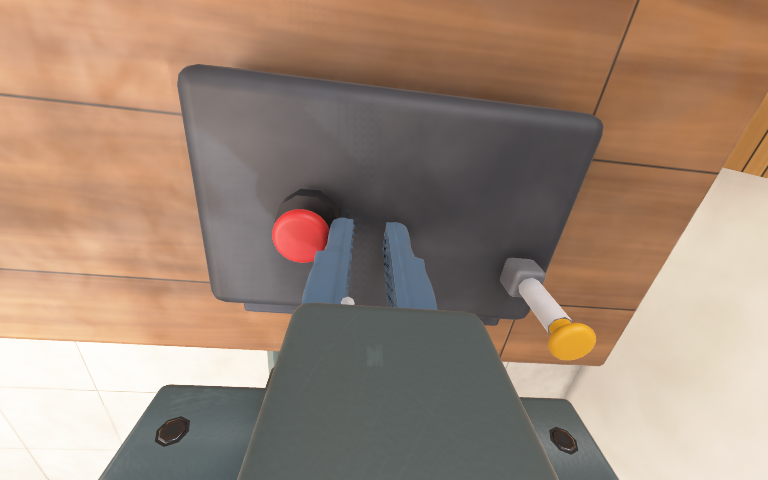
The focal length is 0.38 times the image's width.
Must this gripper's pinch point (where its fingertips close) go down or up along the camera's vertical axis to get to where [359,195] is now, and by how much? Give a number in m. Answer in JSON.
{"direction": "up", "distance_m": 0.021}

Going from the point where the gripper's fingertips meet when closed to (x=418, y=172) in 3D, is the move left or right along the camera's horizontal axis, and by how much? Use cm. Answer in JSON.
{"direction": "right", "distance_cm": 2.7}

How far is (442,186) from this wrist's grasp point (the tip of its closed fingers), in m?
0.048

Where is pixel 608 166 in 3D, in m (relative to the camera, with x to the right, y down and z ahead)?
(0.164, -0.054, 0.226)

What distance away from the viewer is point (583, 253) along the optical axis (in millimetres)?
260

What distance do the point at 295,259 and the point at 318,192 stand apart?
38mm

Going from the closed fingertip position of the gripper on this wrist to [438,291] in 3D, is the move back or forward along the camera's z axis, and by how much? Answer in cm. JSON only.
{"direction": "forward", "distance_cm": 3.5}

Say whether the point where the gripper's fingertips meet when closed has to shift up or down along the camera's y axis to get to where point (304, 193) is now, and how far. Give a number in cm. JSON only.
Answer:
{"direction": "up", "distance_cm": 2.1}

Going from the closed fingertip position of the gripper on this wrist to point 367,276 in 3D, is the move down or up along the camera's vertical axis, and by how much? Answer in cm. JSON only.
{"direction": "down", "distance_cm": 2.6}

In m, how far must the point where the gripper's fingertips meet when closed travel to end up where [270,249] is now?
0.062

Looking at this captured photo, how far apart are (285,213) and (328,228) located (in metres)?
0.021

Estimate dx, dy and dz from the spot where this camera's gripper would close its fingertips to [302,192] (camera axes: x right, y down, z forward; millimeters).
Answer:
(-34, -22, -6)

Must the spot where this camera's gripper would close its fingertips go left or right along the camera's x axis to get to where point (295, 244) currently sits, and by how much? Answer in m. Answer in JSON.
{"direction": "left", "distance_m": 0.035}

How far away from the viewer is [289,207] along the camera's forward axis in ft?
0.527

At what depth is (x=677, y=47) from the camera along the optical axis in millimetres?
193

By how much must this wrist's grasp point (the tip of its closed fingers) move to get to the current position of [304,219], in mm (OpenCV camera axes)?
(-29, -7, -23)

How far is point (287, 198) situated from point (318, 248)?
0.113 feet

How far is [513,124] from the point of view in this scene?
0.158 m

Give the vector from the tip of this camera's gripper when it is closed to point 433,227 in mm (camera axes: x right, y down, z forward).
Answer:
(37, -4, 13)

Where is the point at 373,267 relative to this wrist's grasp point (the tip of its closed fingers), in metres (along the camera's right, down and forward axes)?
(0.002, 0.020, 0.024)
